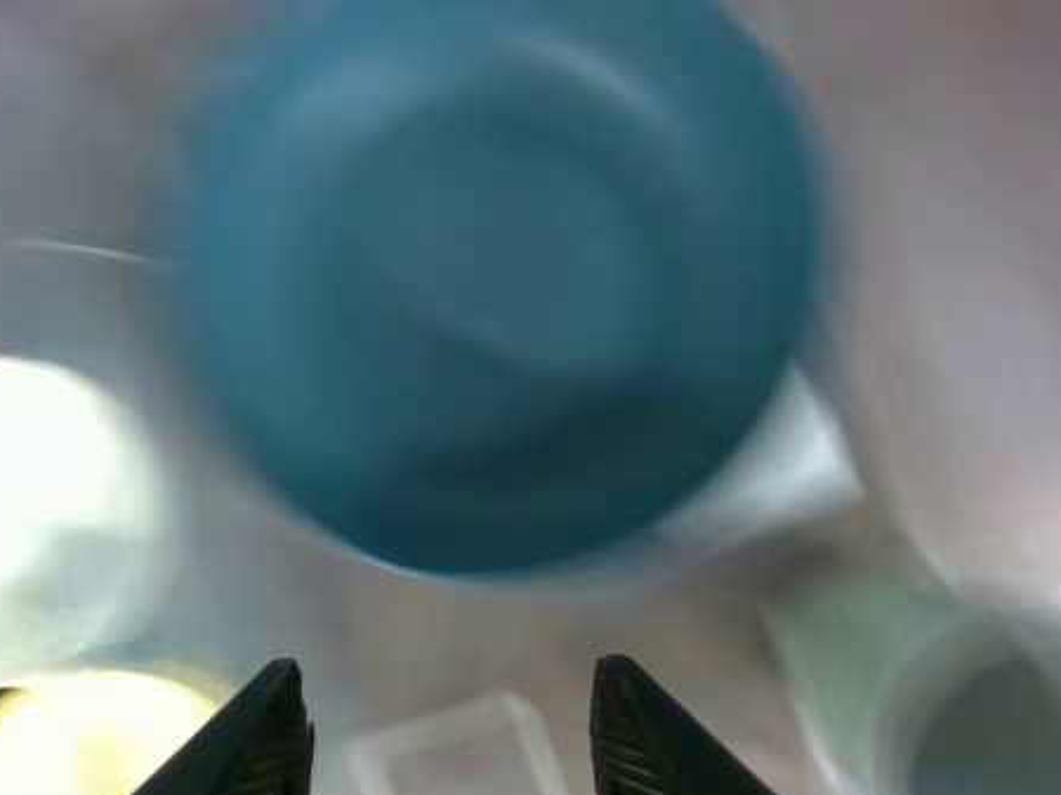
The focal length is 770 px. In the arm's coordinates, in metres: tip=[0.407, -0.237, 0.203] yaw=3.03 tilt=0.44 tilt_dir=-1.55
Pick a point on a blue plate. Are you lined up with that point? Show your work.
Blue plate: pixel (498, 284)
Spot straight below the gripper: (481, 534)
Error right in the picture ≈ 0.004 m
Error up in the picture ≈ 0.081 m
Picture right, in the arm's axes = (cos(yaw), sin(yaw)) = (cos(3.03), sin(3.03)) = (-0.994, 0.111)
Picture up, in the arm's axes = (-sin(yaw), cos(yaw)) = (-0.111, -0.994)
Move = error right × picture right + error up × picture up = 0.004 × (-0.994, 0.111) + 0.081 × (-0.111, -0.994) = (-0.013, -0.080) m
New position = tip + move = (0.407, -0.237) + (-0.013, -0.080) = (0.394, -0.317) m
Distance to move = √((-0.013)² + (-0.080)²) = 0.081 m
Lined up (within 0.02 m)? 0.081 ≥ 0.02, so no
